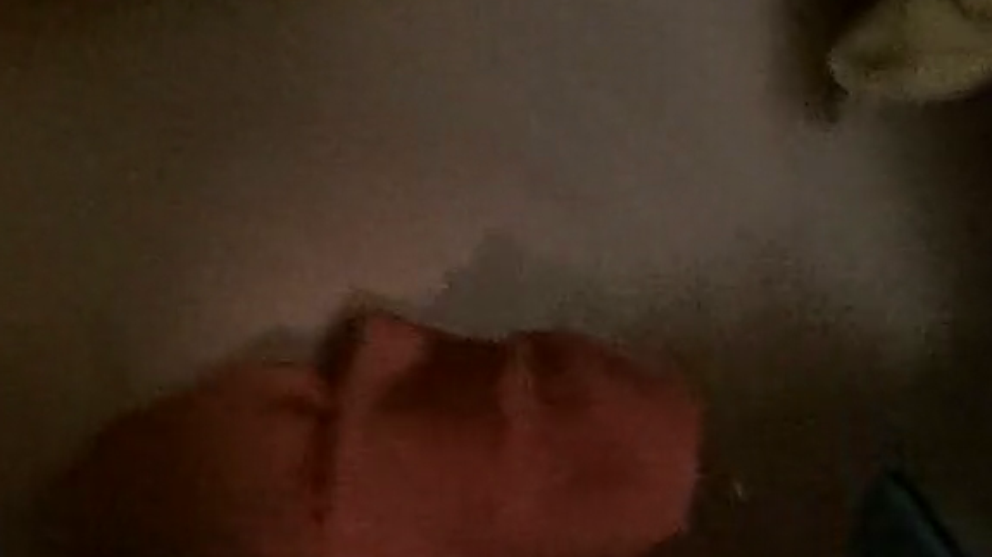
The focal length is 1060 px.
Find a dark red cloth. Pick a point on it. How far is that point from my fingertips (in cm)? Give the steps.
Where the fingertips would meet: at (420, 454), depth ≈ 13.1 cm
Dark red cloth: at (449, 480), depth ≈ 14.8 cm
Ahead = object depth − fingertip depth = 14.8 − 13.1 = 1.7 cm
Right of the fingertips ≈ 0.4 cm
Down from the fingertips ≈ 0.8 cm
Distance = √(ahead² + right² + down²) = √(1.7² + 0.4² + 0.8²) = 1.9 cm
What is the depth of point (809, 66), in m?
0.20
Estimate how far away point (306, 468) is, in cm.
14.8
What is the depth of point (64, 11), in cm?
15.4
